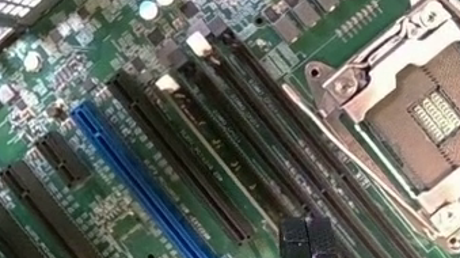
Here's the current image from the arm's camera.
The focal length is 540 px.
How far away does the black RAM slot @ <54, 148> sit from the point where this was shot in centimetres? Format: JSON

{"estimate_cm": 22.4}

